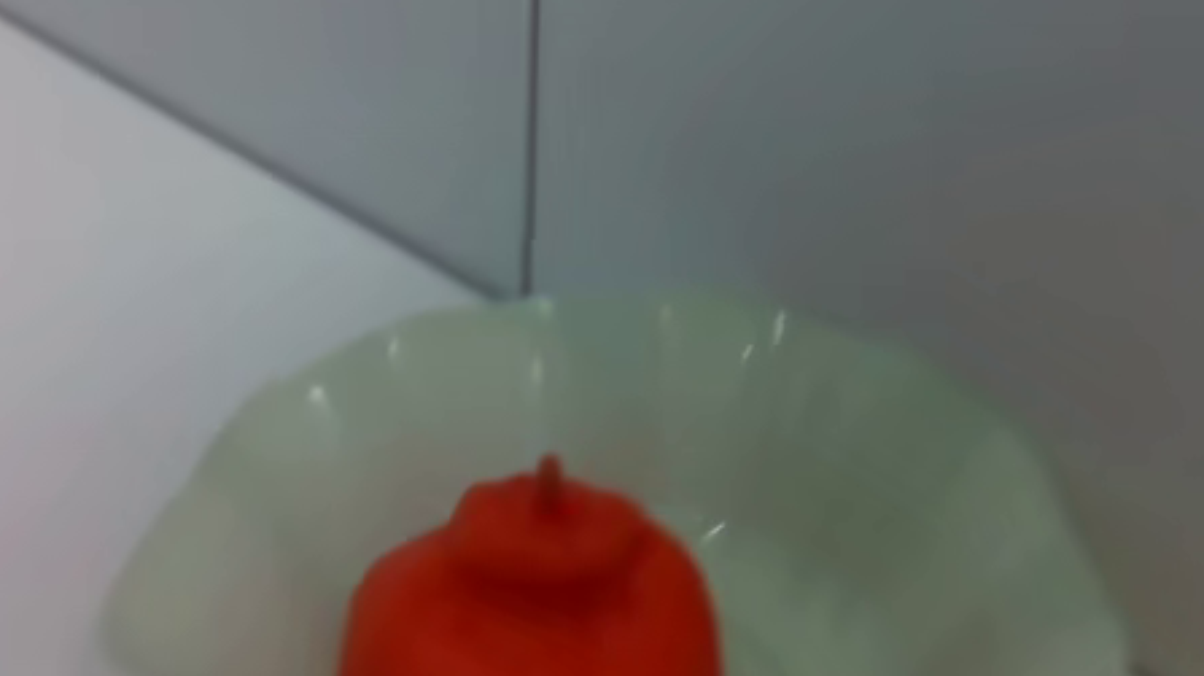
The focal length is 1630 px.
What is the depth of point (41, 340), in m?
0.497
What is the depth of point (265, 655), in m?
0.361
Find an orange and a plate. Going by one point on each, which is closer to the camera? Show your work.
Orange: pixel (531, 669), depth: about 34.7 cm
Plate: pixel (1011, 518), depth: about 39.7 cm
Comparison: 34.7 < 39.7
Answer: orange
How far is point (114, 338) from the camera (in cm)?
50.2
